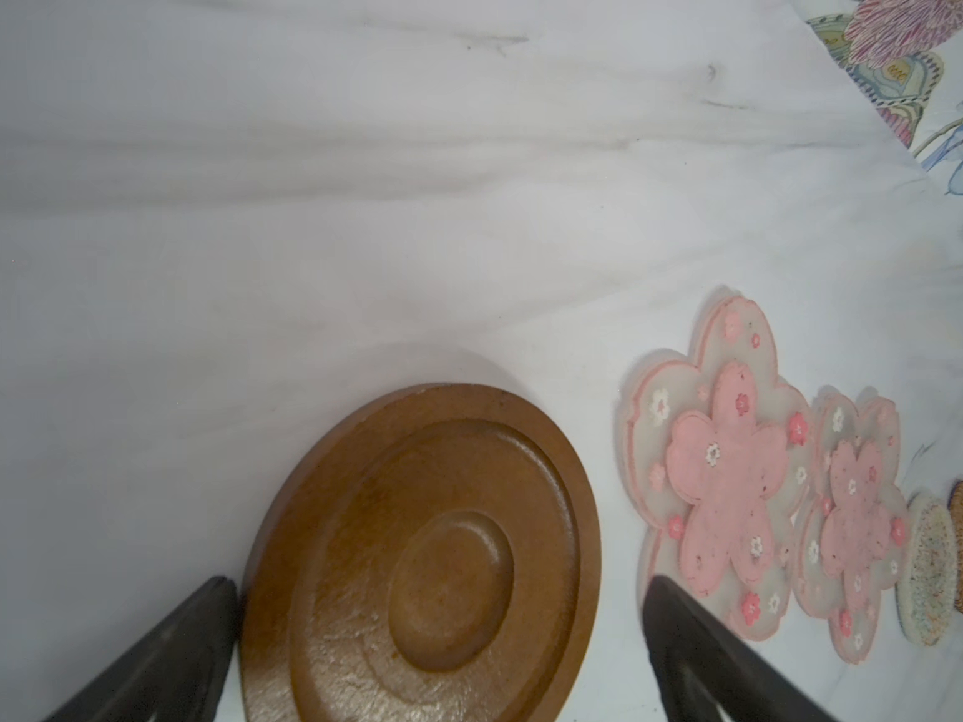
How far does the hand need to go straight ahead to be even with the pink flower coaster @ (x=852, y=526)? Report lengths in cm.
12.6 cm.
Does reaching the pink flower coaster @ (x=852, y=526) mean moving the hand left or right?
Right.
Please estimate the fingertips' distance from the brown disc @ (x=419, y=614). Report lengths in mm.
22 mm.
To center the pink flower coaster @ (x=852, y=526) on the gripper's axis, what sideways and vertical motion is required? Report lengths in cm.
Right: 25.8 cm / down: 11.3 cm.
